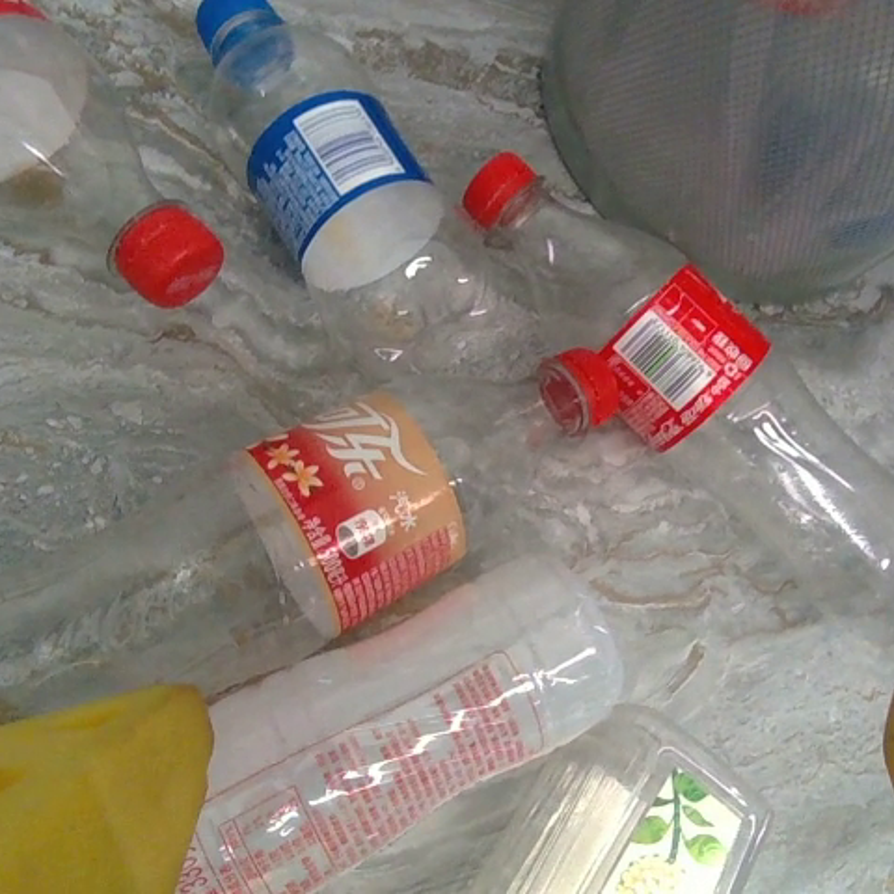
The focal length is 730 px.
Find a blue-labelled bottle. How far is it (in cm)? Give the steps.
Position in the image: (410, 289)
Opposite edges: (288, 246), (411, 153)
Size in pixels = √((411 − 288)² + (246 − 153)²) = 154 px
Actual size ≈ 5.3 cm
Depth = focal length × actual size ÷ size in pixels = 730 × 5.3 ÷ 154 = 25.1 cm
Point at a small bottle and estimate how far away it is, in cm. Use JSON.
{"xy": [30, 140], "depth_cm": 22.1}
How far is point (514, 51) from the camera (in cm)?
37.1
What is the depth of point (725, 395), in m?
0.263
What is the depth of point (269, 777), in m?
0.174
